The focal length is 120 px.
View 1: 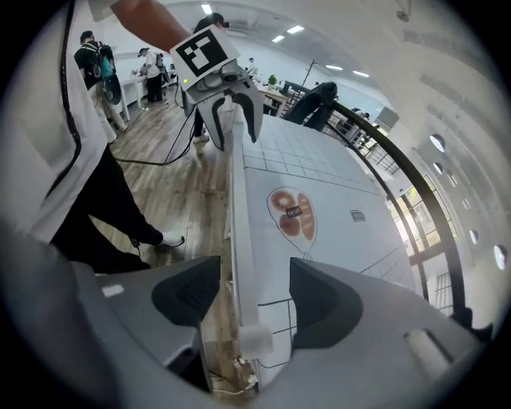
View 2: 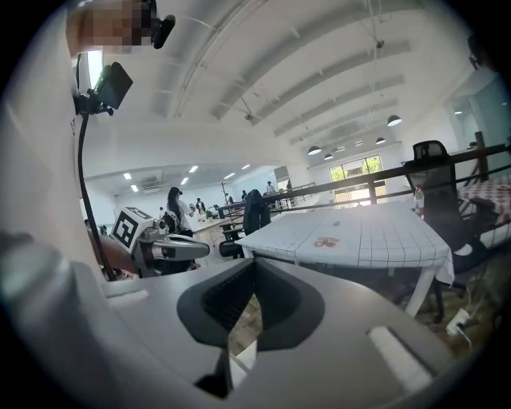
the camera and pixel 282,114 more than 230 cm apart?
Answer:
yes
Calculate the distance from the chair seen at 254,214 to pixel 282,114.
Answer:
380.1 cm
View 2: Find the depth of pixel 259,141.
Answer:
418.6 cm
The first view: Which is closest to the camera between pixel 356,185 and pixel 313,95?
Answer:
pixel 356,185
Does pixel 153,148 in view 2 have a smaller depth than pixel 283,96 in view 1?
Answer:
no
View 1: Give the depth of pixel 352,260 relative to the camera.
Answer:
24.6 cm
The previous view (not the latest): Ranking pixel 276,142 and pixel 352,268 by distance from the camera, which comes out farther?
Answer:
pixel 276,142
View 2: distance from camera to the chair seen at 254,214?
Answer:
164.5 cm
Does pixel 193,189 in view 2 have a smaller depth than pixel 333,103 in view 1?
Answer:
no
